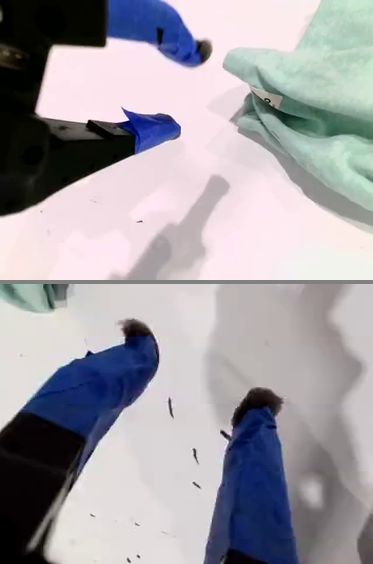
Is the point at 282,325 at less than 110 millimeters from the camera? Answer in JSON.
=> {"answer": false}
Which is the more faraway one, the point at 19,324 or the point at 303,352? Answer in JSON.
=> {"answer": "point at 19,324"}
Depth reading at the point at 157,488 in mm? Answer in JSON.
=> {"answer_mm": 291}
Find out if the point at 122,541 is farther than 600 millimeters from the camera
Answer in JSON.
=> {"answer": false}
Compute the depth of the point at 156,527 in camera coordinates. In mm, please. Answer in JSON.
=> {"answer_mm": 301}
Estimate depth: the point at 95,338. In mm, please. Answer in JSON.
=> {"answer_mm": 287}
